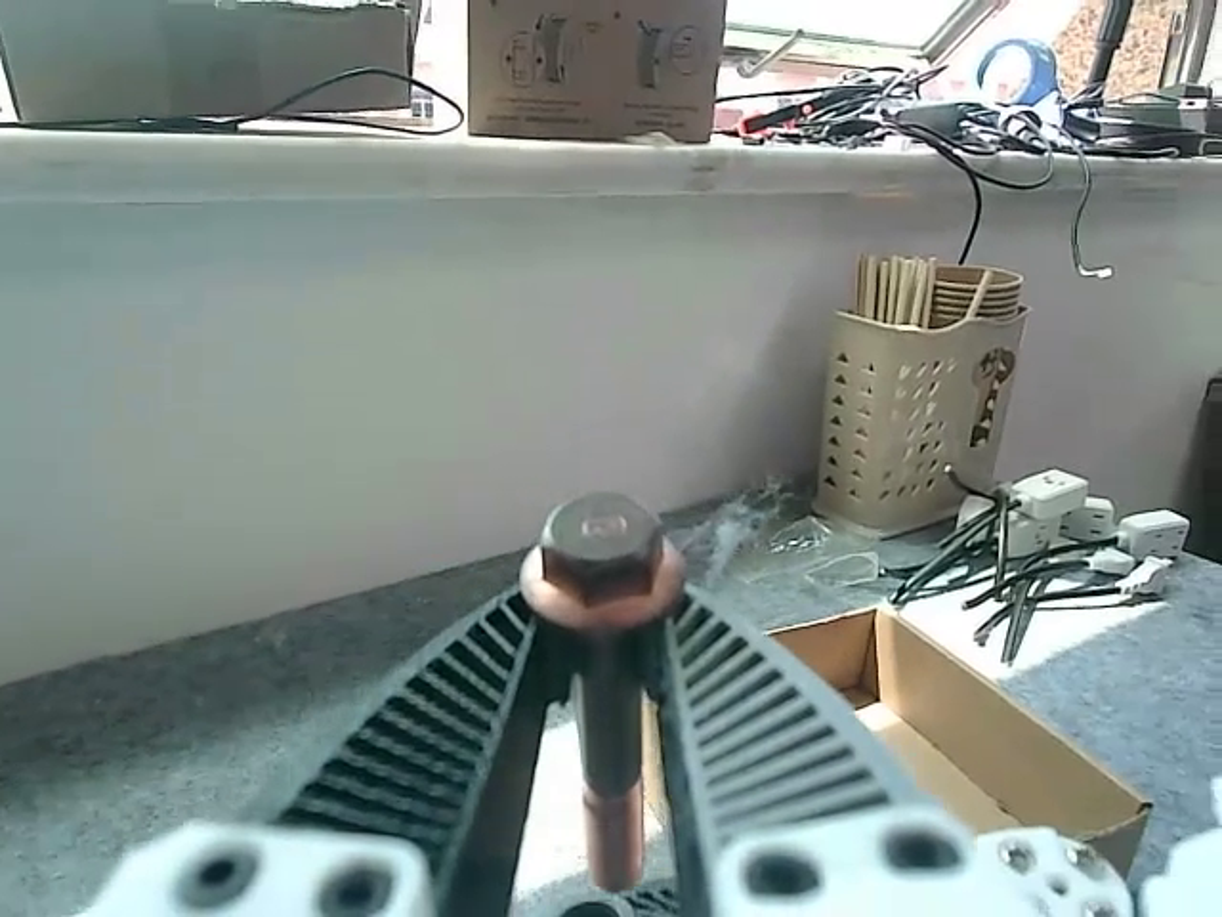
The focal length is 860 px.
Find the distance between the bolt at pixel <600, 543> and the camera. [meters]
Somewhere near 0.112 m.
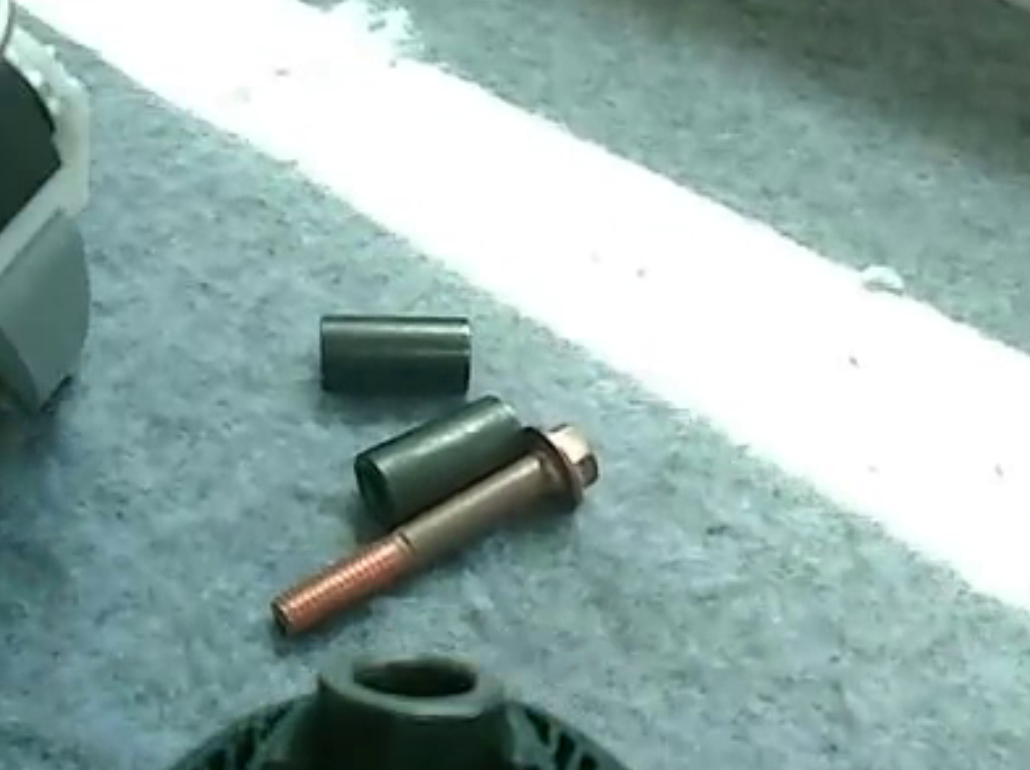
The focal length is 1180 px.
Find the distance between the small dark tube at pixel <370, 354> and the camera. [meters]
Somewhere near 0.267 m.
